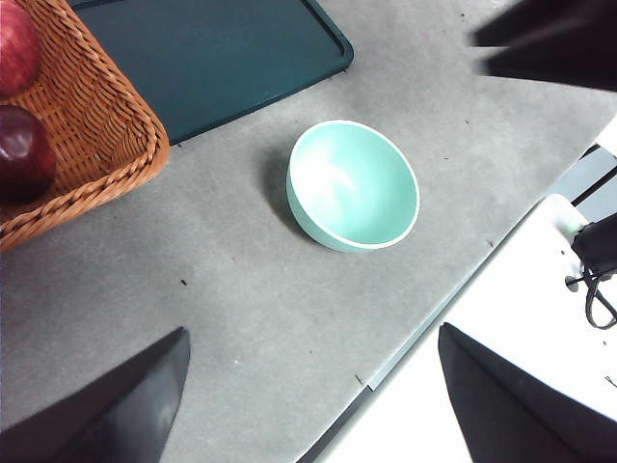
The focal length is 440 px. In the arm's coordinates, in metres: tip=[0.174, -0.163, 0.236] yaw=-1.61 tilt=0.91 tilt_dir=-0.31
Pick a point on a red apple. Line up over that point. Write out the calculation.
Red apple: at (26, 154)
Where the gripper would land: (215, 419)
Offset right in the picture ≈ -0.140 m
Offset up in the picture ≈ 0.140 m
Picture right, in the arm's axes = (cos(yaw), sin(yaw)) = (cos(-1.61), sin(-1.61)) = (-0.039, -0.999)
Picture up, in the arm's axes = (-sin(yaw), cos(yaw)) = (0.999, -0.039)
Move = offset right * picture right + offset up * picture up = -0.140 * (-0.039, -0.999) + 0.140 * (0.999, -0.039) = (0.145, 0.134) m
Target = tip + move = (0.174, -0.163) + (0.145, 0.134) = (0.319, -0.029) m
Length of the move = sqrt(0.145^2 + 0.134^2) = 0.197 m
Already lined up (within 0.02 m)? 0.197 >= 0.02, so no
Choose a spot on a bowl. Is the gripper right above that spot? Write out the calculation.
Bowl: at (352, 183)
Where the gripper would land: (215, 419)
Offset right in the picture ≈ 0.111 m
Offset up in the picture ≈ 0.220 m
Picture right, in the arm's axes = (cos(yaw), sin(yaw)) = (cos(-1.61), sin(-1.61)) = (-0.039, -0.999)
Picture up, in the arm's axes = (-sin(yaw), cos(yaw)) = (0.999, -0.039)
Move = offset right * picture right + offset up * picture up = 0.111 * (-0.039, -0.999) + 0.220 * (0.999, -0.039) = (0.215, -0.119) m
Target = tip + move = (0.174, -0.163) + (0.215, -0.119) = (0.389, -0.282) m
Length of the move = sqrt(0.215^2 + (-0.119)^2) = 0.246 m
Lined up (within 0.02 m)? 0.246 >= 0.02, so no
